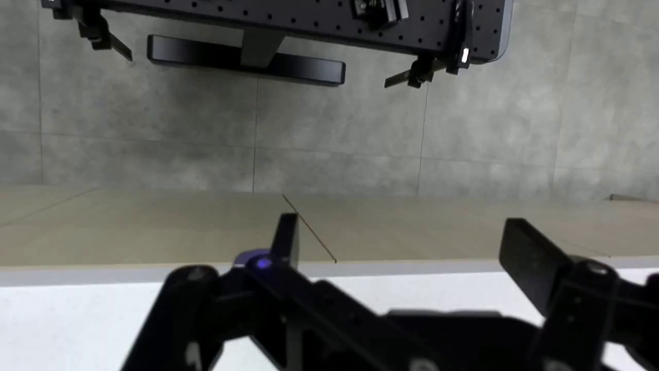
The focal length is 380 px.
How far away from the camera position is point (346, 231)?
57.5 cm

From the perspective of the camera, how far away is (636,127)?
139.9cm

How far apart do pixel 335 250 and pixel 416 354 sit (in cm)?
40.8

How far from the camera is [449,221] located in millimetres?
688

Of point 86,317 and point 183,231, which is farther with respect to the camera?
point 183,231

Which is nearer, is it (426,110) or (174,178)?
(174,178)

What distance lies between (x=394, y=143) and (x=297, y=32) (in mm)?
832

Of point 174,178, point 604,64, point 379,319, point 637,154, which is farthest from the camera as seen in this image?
point 637,154

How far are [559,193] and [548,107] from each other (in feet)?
1.02

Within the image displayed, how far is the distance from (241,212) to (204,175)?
18.21 inches

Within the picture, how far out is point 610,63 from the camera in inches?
52.45

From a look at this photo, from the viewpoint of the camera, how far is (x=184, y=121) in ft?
3.40

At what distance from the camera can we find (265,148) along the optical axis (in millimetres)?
1095

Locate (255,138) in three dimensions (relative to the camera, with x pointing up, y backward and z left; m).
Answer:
(0.139, -1.085, 0.218)

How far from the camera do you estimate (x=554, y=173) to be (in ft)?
4.39

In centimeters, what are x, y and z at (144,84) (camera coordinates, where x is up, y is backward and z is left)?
(27.1, -100.0, 49.5)

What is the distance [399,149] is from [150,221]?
82.2 cm

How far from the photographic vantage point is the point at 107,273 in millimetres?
375

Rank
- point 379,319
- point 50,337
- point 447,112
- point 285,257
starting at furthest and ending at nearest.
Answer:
point 447,112 > point 50,337 > point 285,257 > point 379,319

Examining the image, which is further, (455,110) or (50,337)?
(455,110)

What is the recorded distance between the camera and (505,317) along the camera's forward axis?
3.76 inches

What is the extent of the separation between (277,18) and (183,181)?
30.88 inches

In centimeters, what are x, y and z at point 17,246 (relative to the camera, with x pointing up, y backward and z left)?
(-6.3, -40.3, 33.4)
